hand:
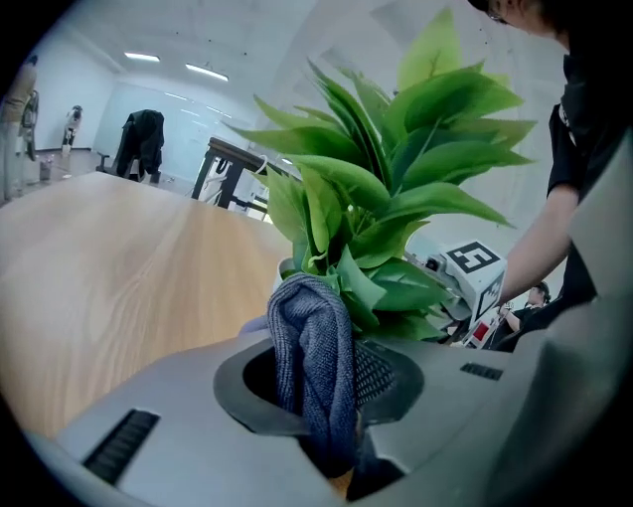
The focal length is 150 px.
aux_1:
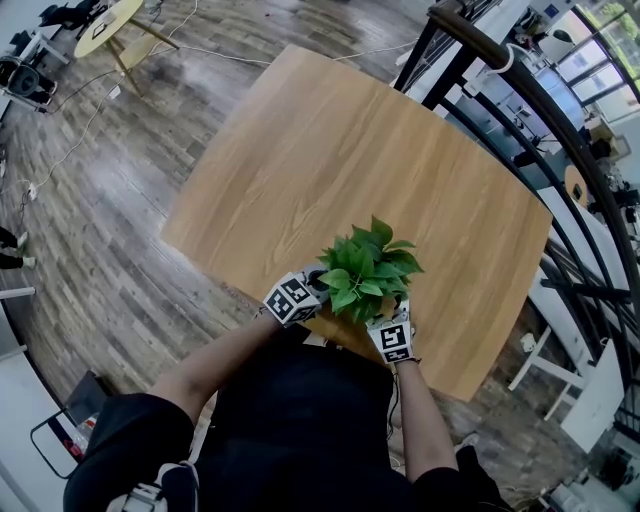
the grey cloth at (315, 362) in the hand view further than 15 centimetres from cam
no
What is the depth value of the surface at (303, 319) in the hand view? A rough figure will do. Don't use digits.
nine centimetres
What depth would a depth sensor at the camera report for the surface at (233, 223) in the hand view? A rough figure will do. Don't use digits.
forty-six centimetres
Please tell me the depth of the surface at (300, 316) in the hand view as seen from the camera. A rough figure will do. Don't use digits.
nine centimetres
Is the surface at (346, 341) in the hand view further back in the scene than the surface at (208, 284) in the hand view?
no
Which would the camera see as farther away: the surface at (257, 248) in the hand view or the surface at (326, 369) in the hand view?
the surface at (257, 248) in the hand view
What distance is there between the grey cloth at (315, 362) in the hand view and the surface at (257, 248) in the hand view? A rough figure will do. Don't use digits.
thirty-six centimetres
